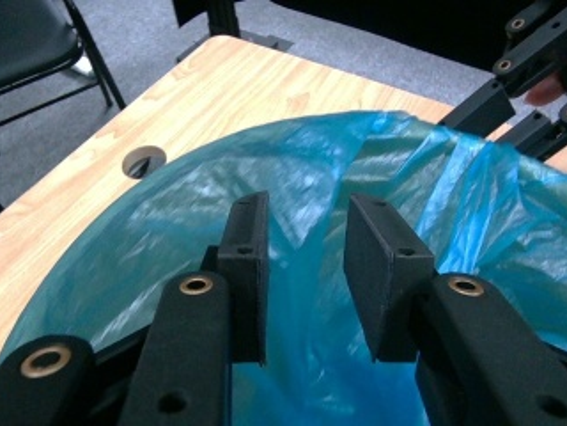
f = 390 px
> What is the distance between the camera and the spot at 486,348?
approx. 5.7 centimeters
> Report the depth value at the spot at 302,63.
approx. 51.8 centimeters
> Quick one: depth of the spot at 107,137?
approx. 45.0 centimeters
> distance camera the spot at 59,130
approx. 133.6 centimeters
